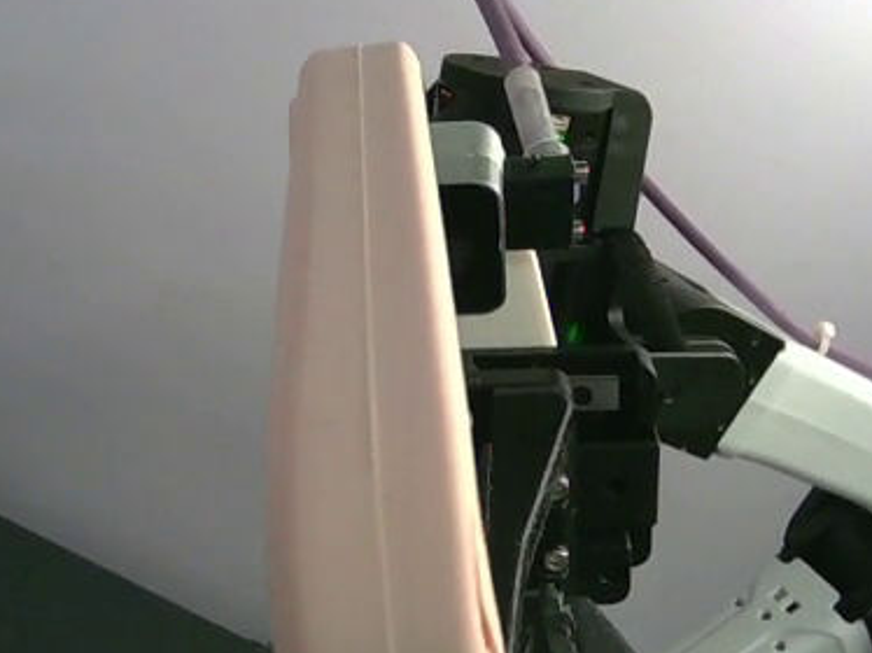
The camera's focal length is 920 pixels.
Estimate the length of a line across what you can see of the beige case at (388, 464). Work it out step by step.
Actual size ~ 1.4 cm
Edge pixels: (272, 470), (472, 460)
Size in the image = sqrt((472 - 272)**2 + (470 - 460)**2) = 200 px
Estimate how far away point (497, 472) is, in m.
0.207
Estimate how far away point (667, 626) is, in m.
0.805
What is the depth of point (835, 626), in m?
0.463
